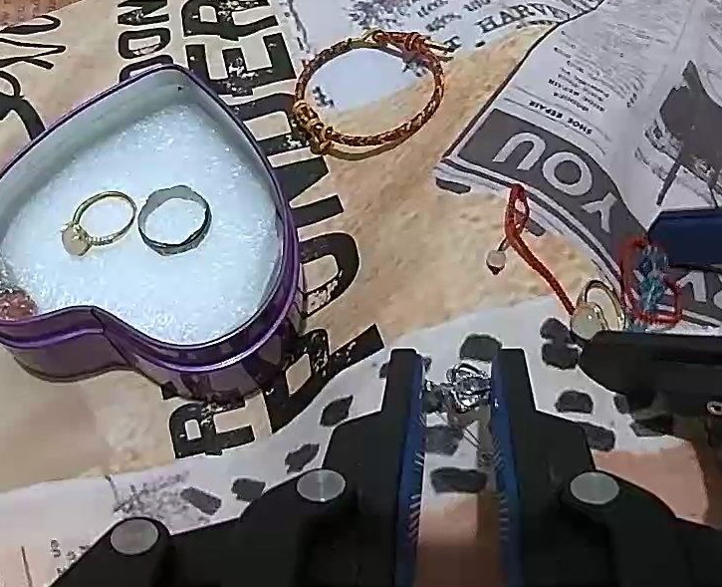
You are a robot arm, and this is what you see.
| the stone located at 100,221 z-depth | 17.1 cm |
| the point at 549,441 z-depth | 9.2 cm |
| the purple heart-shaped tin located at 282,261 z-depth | 15.8 cm |
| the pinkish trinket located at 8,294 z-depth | 15.4 cm |
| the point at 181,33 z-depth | 22.9 cm |
